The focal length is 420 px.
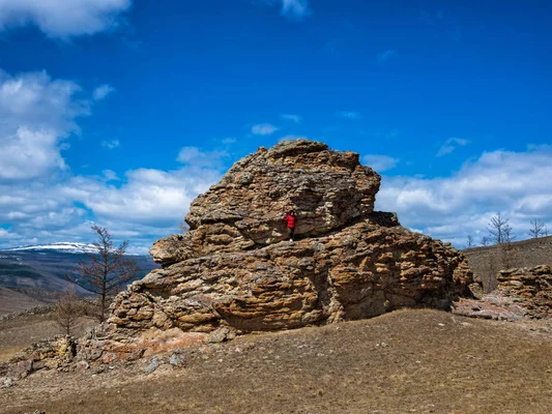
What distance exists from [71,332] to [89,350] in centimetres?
2561

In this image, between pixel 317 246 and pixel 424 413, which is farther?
pixel 317 246

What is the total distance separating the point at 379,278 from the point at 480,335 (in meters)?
5.83

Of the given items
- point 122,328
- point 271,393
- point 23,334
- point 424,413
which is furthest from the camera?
point 23,334

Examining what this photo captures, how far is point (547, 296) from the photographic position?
30266 millimetres

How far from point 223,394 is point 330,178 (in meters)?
14.1

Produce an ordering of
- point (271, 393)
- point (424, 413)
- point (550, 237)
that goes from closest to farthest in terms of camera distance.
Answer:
point (424, 413) → point (271, 393) → point (550, 237)

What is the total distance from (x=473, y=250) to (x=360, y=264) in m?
63.2

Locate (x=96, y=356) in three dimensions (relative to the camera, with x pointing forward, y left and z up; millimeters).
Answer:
(21188, 8997, -7523)

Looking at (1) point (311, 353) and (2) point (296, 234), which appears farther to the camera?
(2) point (296, 234)

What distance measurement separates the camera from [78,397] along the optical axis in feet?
55.4

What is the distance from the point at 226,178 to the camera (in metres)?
26.0

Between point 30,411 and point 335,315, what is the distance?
14115 millimetres

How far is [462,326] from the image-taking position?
2265cm

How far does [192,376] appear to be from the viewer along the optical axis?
58.5 feet

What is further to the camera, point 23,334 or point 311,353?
point 23,334

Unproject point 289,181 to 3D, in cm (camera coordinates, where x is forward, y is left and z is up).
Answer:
(2452, -80, 149)

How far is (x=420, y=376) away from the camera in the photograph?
54.2 feet

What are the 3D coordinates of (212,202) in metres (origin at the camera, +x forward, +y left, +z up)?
(25.66, 3.86, 0.28)

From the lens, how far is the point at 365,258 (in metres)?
23.4

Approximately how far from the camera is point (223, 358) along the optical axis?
19.1 metres

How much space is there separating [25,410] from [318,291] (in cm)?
1368

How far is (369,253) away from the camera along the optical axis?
23412 millimetres
